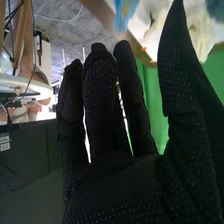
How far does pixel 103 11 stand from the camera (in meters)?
0.157

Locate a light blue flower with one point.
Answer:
[125,14]
